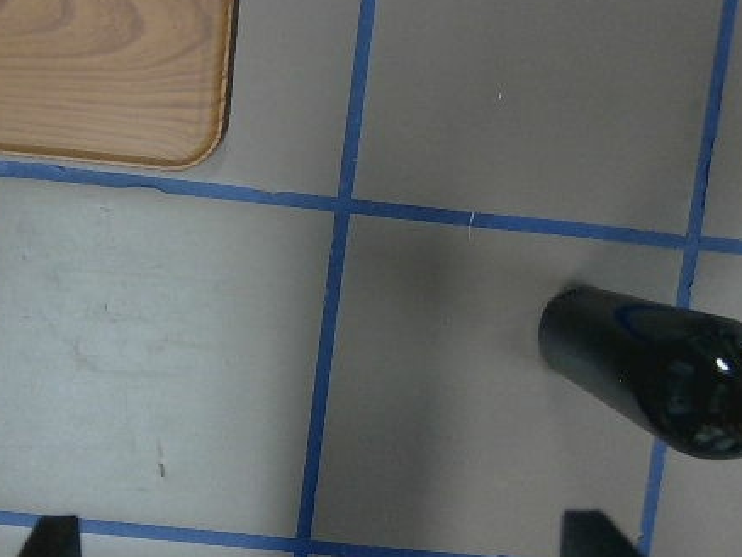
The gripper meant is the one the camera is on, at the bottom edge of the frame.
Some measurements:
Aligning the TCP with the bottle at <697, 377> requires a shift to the right.
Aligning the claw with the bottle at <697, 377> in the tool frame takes 199 millimetres to the right and 27 millimetres down.
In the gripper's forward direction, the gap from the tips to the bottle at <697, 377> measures 211 millimetres.
